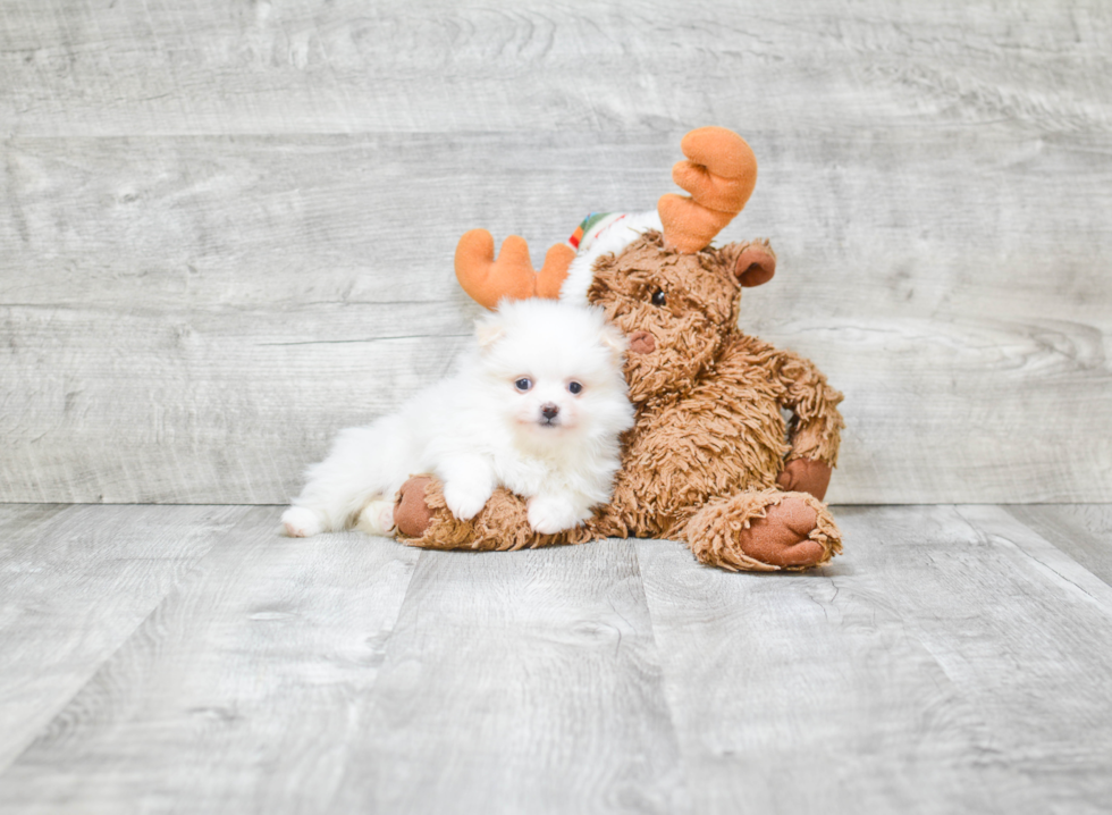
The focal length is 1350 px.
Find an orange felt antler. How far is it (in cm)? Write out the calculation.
Location: (707, 187)
Edges: (679, 250), (733, 132)
Apparent span = √((733 − 679)² + (250 − 132)²) = 130 px
Physical span ≈ 9.5 cm
Distance = focal length × physical span / apparent span = 1350 × 9.5 / 130 = 98.7 cm
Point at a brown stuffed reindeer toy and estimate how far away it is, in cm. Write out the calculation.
Location: (674, 383)
Edges: (684, 137), (708, 563)
Apparent span = √((708 − 684)² + (563 − 137)²) = 427 px
Physical span ≈ 32.0 cm
Distance = focal length × physical span / apparent span = 1350 × 32.0 / 427 = 101.2 cm
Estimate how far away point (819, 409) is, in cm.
104.1
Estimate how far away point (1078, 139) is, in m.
1.127
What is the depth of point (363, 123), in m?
1.105
